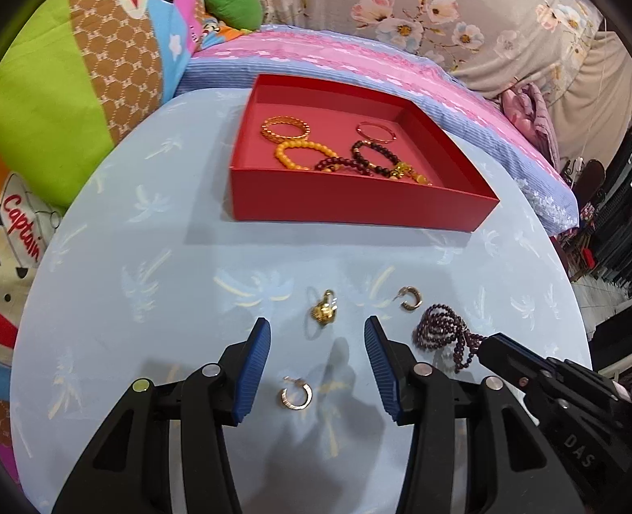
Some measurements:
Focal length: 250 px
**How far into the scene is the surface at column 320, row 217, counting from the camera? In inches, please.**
7.5 in

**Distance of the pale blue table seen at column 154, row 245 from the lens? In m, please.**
0.156 m

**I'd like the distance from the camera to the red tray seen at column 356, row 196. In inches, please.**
6.9 in

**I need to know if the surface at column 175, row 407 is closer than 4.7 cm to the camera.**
No

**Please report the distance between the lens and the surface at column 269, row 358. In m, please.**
0.134 m

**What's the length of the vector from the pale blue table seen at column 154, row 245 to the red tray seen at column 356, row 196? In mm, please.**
154 mm

